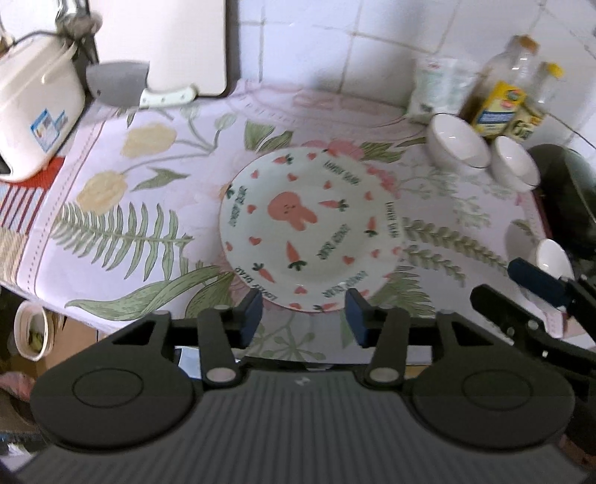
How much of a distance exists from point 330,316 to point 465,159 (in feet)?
1.18

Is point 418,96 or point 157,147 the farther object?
point 418,96

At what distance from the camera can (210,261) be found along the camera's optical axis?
0.31 meters

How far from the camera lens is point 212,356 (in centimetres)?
6.8

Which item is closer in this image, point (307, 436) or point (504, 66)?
point (307, 436)

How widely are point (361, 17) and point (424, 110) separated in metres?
0.20

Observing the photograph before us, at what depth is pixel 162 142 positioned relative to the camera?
1.260 ft

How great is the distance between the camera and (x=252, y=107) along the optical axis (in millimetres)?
435

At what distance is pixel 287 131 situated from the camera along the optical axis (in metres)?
0.42

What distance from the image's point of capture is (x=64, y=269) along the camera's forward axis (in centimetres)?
27.6

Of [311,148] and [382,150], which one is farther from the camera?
[382,150]

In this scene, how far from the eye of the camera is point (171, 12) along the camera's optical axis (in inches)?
11.82

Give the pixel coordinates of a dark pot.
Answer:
(570, 197)

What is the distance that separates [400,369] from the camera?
0.199 ft

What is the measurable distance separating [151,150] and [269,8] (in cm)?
29.6

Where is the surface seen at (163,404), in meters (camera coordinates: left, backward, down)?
(0.029, -0.046, 0.038)

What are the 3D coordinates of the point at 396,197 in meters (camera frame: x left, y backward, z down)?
(-0.139, -0.382, -0.045)

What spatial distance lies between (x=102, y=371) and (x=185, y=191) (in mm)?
328
